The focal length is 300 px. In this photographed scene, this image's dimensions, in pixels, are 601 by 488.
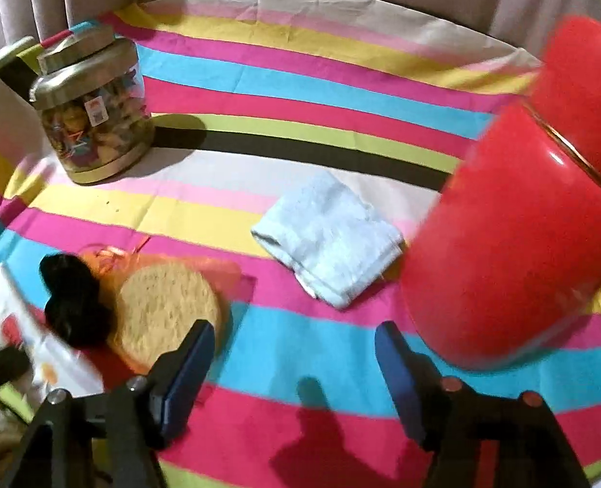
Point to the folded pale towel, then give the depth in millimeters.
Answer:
(327, 239), 219 millimeters

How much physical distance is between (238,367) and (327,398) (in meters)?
0.06

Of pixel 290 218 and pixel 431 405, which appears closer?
pixel 431 405

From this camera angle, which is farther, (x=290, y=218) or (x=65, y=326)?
(x=290, y=218)

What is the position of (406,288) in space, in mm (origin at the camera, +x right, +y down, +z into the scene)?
(77, 32, 206)

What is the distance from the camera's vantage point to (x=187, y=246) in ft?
0.80

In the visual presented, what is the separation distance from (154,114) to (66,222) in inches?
8.61

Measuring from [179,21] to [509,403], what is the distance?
62.5cm

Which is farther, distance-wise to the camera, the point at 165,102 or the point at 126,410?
the point at 165,102

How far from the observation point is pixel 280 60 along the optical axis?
430 millimetres

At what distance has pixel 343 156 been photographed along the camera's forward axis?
1.085 ft

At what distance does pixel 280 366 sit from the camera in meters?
0.19

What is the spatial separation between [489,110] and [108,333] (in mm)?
583

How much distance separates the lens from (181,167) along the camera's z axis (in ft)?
1.01

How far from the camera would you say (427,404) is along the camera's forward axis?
0.229ft

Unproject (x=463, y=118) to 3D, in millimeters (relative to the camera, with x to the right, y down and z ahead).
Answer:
(266, -204, 406)

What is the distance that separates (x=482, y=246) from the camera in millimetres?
132

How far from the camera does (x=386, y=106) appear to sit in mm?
415
